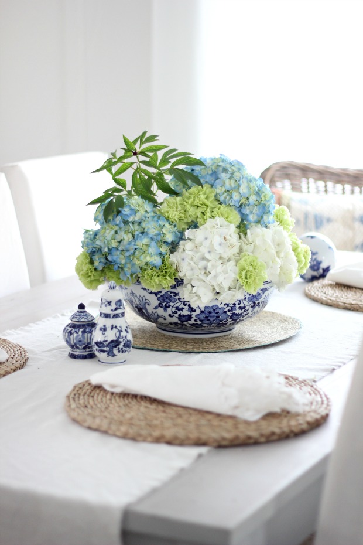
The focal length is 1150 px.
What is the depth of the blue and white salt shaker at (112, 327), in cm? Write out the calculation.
Endpoints: (112, 281), (112, 363)
True span ≈ 14.3 cm
Apparent span = 363 − 281 = 82 px
Depth = focal length × true span / apparent span = 1150 × 14.3 / 82 = 200.5 cm
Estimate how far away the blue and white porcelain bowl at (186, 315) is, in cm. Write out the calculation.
Endpoints: (120, 288), (272, 293)
True span ≈ 28.0 cm
Apparent span = √((272 − 120)² + (293 − 288)²) = 152 px
Depth = focal length × true span / apparent span = 1150 × 28.0 / 152 = 211.8 cm
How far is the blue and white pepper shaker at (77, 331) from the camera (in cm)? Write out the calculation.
Endpoints: (80, 303), (78, 359)
True span ≈ 9.9 cm
Apparent span = √((80 − 78)² + (359 − 303)²) = 56 px
Depth = focal length × true span / apparent span = 1150 × 9.9 / 56 = 203.3 cm
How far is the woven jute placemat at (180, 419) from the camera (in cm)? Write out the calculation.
Endpoints: (68, 416), (329, 409)
True span ≈ 39.0 cm
Apparent span = √((329 − 68)² + (416 − 409)²) = 261 px
Depth = focal length × true span / apparent span = 1150 × 39.0 / 261 = 171.8 cm
